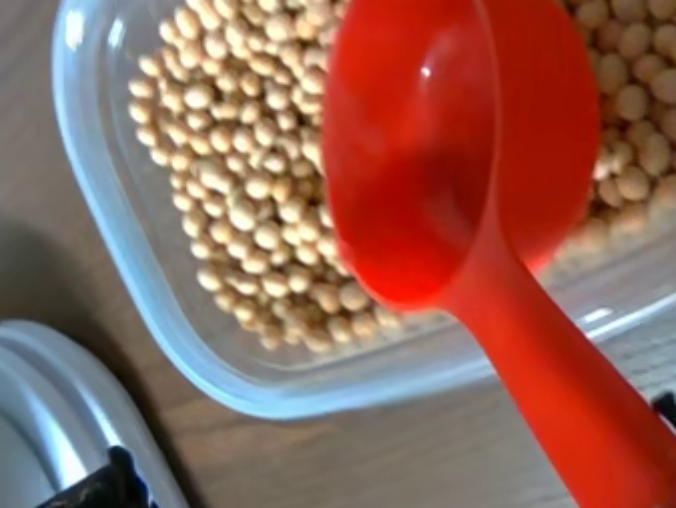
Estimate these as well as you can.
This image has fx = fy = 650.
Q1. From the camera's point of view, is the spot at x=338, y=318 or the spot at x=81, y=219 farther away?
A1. The spot at x=81, y=219, I'd say.

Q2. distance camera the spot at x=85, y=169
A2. I'd estimate 17.7 cm.

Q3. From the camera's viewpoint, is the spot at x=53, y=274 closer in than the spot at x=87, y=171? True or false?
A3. False

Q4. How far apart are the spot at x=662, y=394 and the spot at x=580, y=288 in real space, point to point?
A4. Roughly 7.6 cm.

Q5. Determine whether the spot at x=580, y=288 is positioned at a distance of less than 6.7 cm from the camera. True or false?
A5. False

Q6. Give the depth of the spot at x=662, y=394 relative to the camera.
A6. The camera is 17.0 cm from the spot at x=662, y=394.

